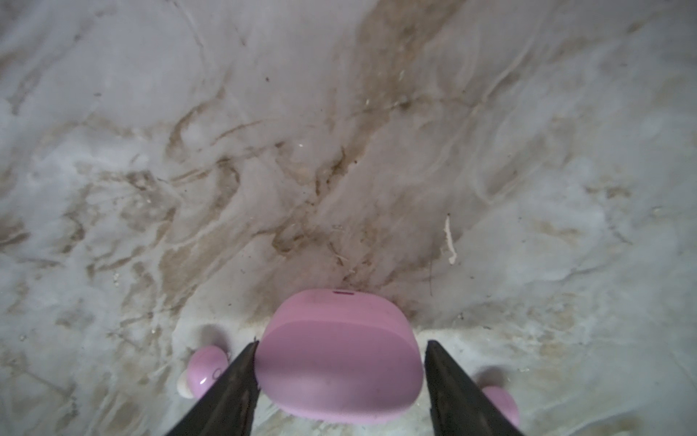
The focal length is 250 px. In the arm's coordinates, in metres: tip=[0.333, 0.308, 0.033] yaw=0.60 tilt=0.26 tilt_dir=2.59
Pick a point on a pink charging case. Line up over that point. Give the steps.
Pink charging case: at (337, 359)
Where the gripper would land: (339, 355)
Gap right in the picture ~ 0.001 m
Gap up in the picture ~ 0.008 m
Picture right, in the arm's axes = (cos(yaw), sin(yaw)) = (cos(0.60), sin(0.60)) = (0.825, 0.565)
Picture up, in the arm's axes = (-sin(yaw), cos(yaw)) = (-0.565, 0.825)
Move = gap right * picture right + gap up * picture up = 0.001 * (0.825, 0.565) + 0.008 * (-0.565, 0.825) = (-0.004, 0.007) m
Goal = tip + move = (0.333, 0.308) + (-0.004, 0.007) = (0.329, 0.315) m
Distance to move = sqrt((-0.004)**2 + 0.007**2) = 0.008 m
Already lined up (within 0.02 m)? 0.008 < 0.02, so yes
